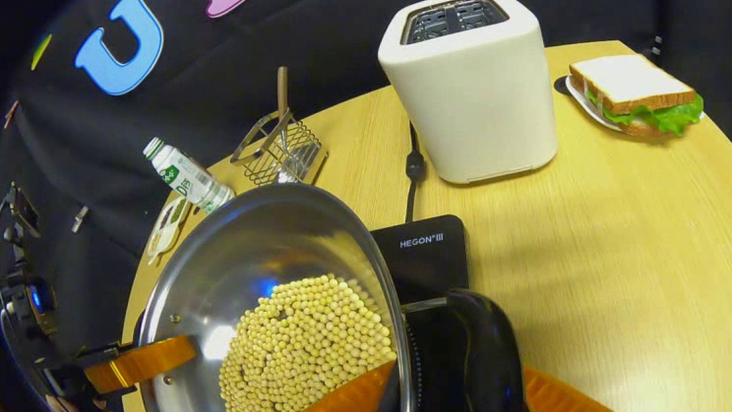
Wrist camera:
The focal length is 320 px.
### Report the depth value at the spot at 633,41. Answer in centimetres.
47.3 cm.

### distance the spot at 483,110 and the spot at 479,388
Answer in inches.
8.4 in.

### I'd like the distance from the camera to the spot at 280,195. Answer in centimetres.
23.2 cm.

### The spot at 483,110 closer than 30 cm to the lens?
Yes.

